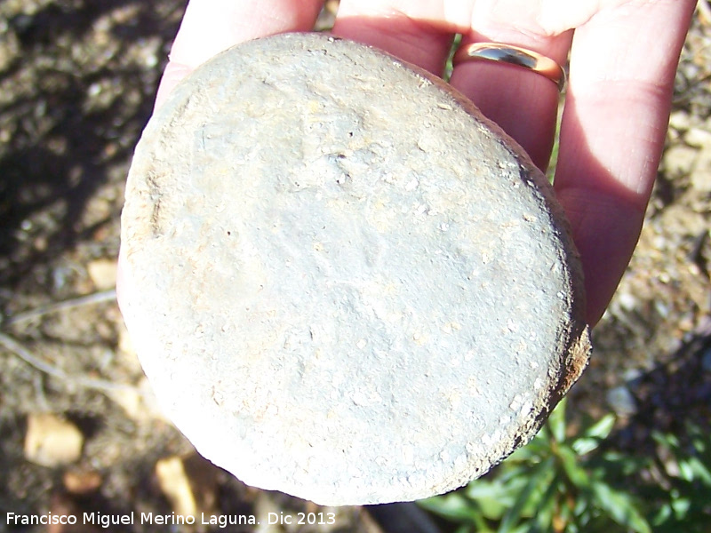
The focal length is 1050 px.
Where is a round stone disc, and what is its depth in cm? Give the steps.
Location: (345, 275)
Opposite edges: (174, 91), (512, 449)
Apparent span = √((512 - 174)² + (449 - 91)²) = 492 px
Actual span ≈ 8.6 cm
Depth = focal length · actual span / apparent span = 1050 · 8.6 / 492 = 18.4 cm
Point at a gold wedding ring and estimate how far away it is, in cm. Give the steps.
Location: (512, 59)
Opposite edges: (459, 48), (564, 71)
Apparent span = √((564 - 459)² + (71 - 48)²) = 107 px
Actual span ≈ 2.3 cm
Depth = focal length · actual span / apparent span = 1050 · 2.3 / 107 = 22.6 cm
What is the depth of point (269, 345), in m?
0.18
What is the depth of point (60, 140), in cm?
28.8
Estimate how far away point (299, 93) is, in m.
0.19
